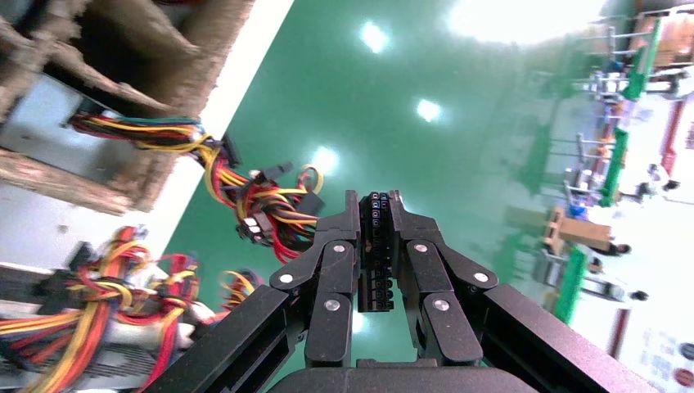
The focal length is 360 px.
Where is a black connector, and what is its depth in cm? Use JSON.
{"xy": [376, 255], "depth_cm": 14.3}
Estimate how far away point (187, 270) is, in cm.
37.7
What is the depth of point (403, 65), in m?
1.859
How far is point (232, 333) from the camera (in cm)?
8.0
